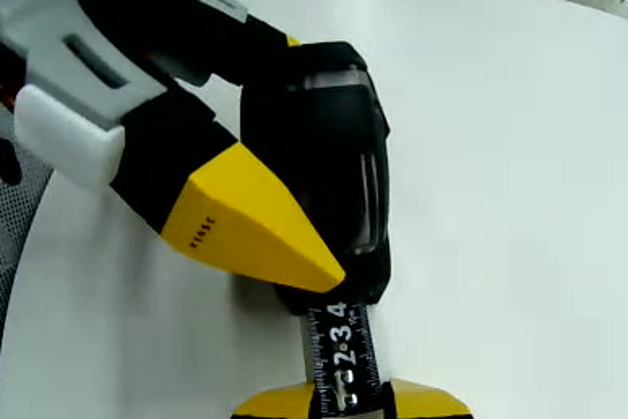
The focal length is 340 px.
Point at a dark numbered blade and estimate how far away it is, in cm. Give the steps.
Pixel: (336, 330)
Edges: (312, 363), (373, 352)
Size in pixels = sqrt((373 - 312)^2 + (363 - 352)^2) = 62 px
Real size: about 2.2 cm
Distance from the camera = focal length * real size / size in pixels = 340 * 2.2 / 62 = 12.1 cm
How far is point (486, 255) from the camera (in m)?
0.15
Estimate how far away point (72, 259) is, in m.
0.16
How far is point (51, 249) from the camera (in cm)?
16.2
